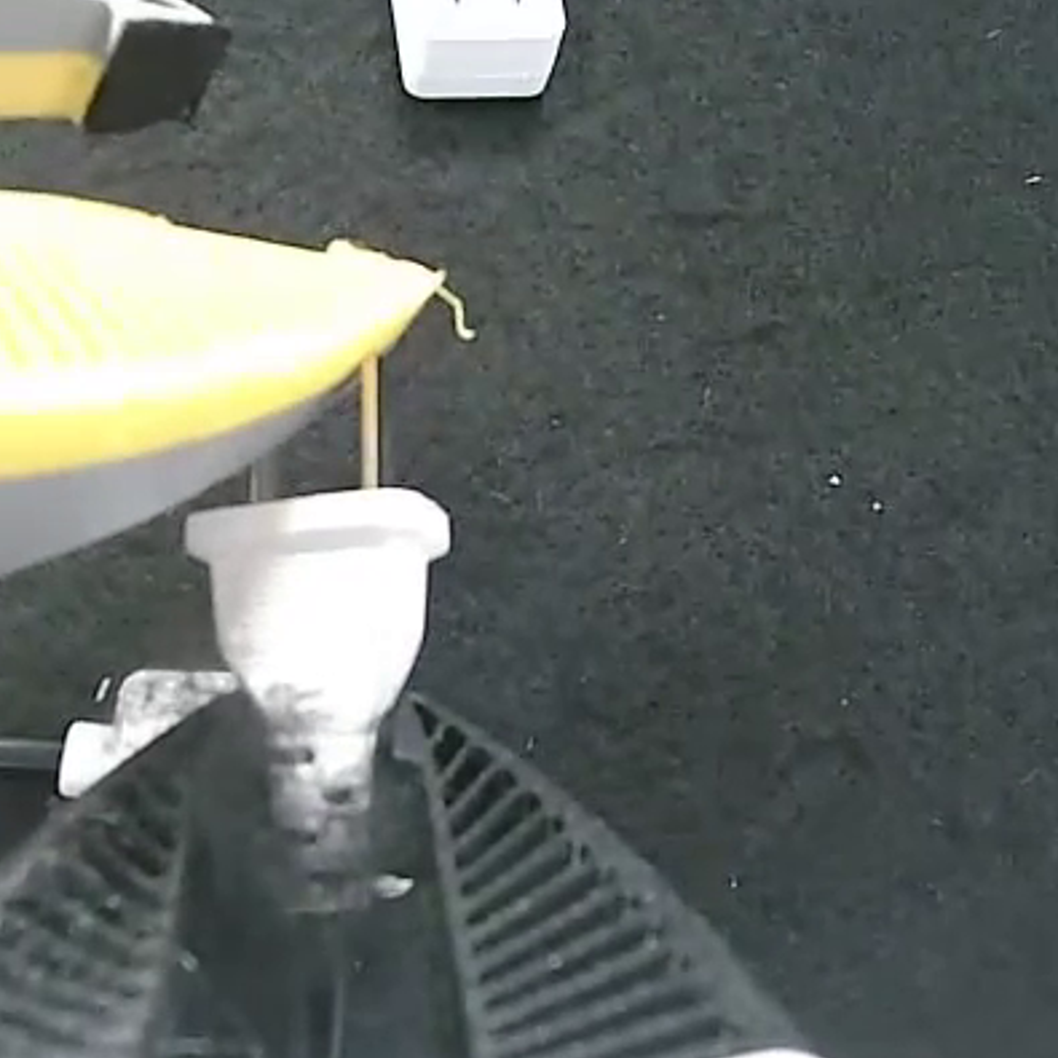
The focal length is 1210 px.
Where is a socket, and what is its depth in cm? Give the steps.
Position in the image: (478, 12)
Edges: (392, 22), (566, 22)
Apparent size = 566 - 392 = 174 px
Physical size ≈ 3.5 cm
Distance from the camera = focal length · physical size / apparent size = 1210 · 3.5 / 174 = 24.3 cm
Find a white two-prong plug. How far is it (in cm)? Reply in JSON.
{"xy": [317, 574], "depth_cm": 11.3}
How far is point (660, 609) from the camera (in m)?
0.216
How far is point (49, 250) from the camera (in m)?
0.089
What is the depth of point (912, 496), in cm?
22.8
